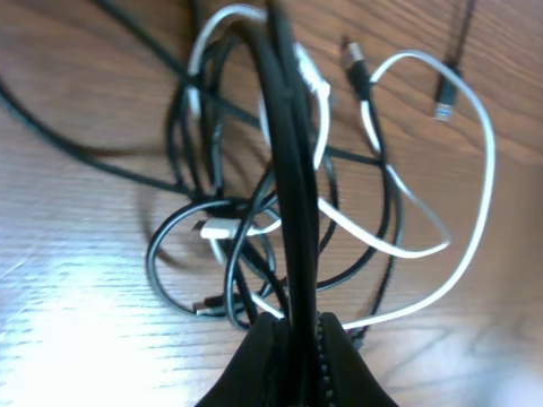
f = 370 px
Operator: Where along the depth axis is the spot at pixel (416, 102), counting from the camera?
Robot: 276 mm
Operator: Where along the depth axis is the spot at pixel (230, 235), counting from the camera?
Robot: 217 mm
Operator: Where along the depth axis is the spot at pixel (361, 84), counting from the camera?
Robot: 247 mm
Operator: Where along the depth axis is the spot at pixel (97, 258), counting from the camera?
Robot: 199 mm
